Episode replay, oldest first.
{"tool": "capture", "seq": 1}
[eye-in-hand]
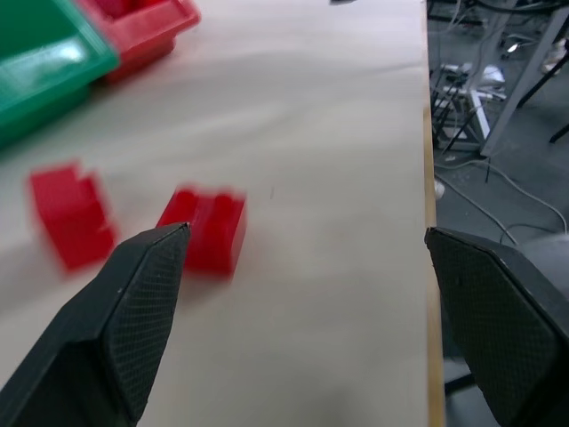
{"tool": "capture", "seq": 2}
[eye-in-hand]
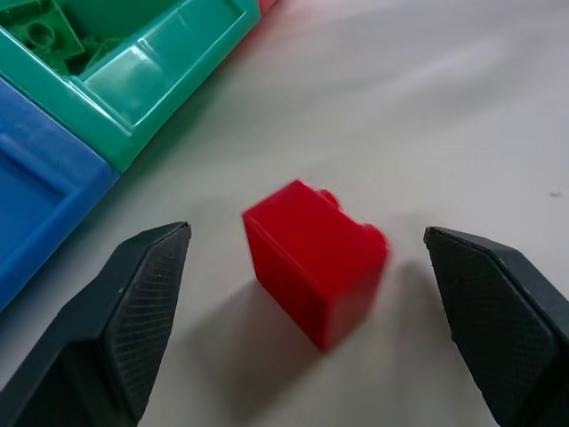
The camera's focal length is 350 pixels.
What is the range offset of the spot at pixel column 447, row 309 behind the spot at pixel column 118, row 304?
Roughly 0.032m
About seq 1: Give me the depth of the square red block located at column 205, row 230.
Roughly 0.134m
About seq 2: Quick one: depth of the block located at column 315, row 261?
Roughly 0.081m
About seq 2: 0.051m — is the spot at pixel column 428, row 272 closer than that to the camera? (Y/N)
N
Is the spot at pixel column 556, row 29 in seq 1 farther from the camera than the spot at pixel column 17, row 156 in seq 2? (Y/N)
Y
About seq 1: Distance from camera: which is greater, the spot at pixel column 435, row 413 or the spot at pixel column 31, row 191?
The spot at pixel column 31, row 191
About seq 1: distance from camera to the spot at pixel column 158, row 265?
Roughly 0.077m
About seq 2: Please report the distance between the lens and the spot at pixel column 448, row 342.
Roughly 0.091m
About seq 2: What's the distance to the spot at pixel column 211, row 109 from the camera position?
Roughly 0.177m
